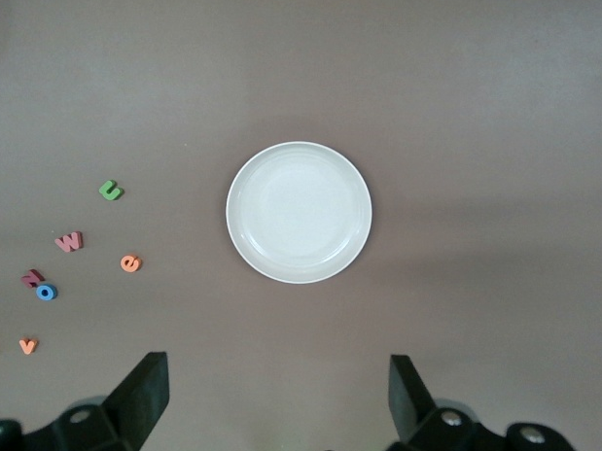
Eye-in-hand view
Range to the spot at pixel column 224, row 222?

0.546 m.

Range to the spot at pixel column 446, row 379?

0.596 m.

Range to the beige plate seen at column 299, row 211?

0.535 m.

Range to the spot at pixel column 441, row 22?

0.475 m.

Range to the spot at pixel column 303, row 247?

0.547 m.

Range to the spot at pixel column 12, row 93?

0.511 m.

